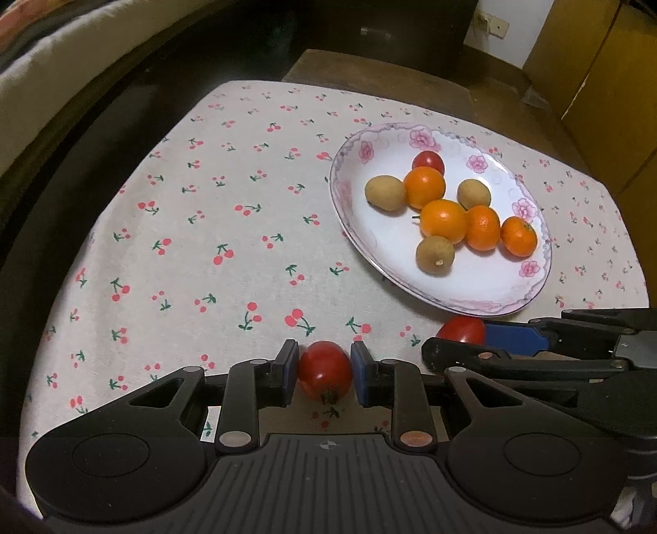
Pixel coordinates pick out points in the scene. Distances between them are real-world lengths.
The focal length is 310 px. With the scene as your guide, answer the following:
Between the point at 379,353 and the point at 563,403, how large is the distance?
0.116 m

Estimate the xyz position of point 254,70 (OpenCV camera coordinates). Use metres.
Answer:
(-0.169, -0.474, 0.572)

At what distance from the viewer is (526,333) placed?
0.146 metres

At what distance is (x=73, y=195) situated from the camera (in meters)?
0.178

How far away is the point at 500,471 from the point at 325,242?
7.20 inches

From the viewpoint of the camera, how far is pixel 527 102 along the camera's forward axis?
3.205ft

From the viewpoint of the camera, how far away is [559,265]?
23.4 cm

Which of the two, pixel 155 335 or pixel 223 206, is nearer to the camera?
pixel 155 335

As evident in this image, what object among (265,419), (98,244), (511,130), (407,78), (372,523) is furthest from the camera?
(511,130)

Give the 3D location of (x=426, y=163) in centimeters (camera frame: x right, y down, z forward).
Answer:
(7.9, -9.2, 22.9)

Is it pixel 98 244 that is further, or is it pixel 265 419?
pixel 98 244

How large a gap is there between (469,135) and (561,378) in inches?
12.05

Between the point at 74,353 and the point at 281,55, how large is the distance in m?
0.921

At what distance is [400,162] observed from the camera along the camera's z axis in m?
0.251

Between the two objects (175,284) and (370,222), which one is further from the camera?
(370,222)

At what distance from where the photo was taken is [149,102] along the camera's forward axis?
252mm

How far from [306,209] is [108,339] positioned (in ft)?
0.546

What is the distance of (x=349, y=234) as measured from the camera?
0.579 feet

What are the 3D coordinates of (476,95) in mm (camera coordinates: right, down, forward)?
(566, -698, 926)

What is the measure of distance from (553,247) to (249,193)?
0.940ft

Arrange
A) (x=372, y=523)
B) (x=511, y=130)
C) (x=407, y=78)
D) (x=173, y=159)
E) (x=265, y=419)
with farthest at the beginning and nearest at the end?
(x=511, y=130) > (x=407, y=78) > (x=173, y=159) > (x=265, y=419) > (x=372, y=523)

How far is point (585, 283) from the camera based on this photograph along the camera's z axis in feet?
0.750

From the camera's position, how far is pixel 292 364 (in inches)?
4.82
